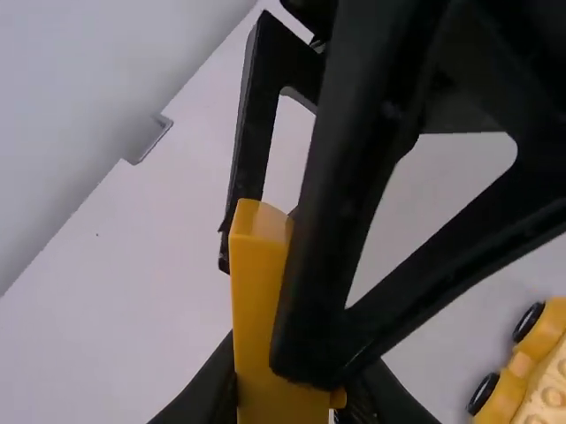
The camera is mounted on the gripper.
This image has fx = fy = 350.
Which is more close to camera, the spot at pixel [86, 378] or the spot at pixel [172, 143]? spot at pixel [86, 378]
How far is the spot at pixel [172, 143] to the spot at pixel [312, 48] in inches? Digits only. 11.8
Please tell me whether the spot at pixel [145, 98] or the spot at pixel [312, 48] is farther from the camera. spot at pixel [145, 98]
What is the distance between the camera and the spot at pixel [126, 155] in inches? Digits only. 15.4
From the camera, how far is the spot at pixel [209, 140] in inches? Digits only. 14.0
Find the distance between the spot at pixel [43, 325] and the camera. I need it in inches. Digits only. 12.5
